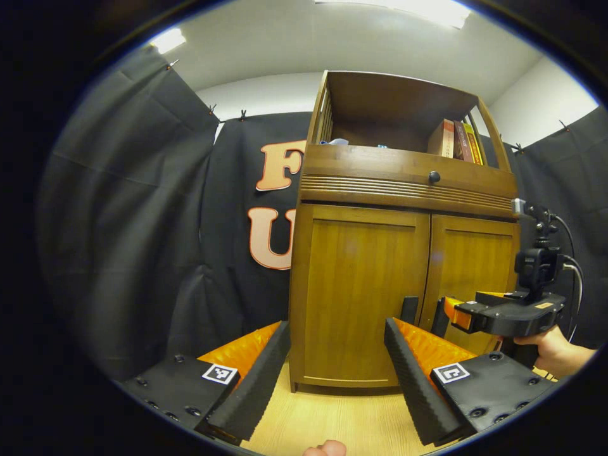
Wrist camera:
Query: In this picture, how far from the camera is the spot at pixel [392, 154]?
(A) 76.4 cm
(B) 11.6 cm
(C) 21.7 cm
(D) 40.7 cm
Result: (D) 40.7 cm
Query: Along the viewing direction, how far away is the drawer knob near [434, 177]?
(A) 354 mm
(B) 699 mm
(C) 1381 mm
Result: (A) 354 mm
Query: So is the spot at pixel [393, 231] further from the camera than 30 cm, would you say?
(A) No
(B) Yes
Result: (B) Yes
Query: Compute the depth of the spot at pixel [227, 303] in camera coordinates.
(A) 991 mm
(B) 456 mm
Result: (A) 991 mm
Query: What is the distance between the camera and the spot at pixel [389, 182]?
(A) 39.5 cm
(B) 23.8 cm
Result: (A) 39.5 cm
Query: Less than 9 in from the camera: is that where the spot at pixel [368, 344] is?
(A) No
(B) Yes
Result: (A) No
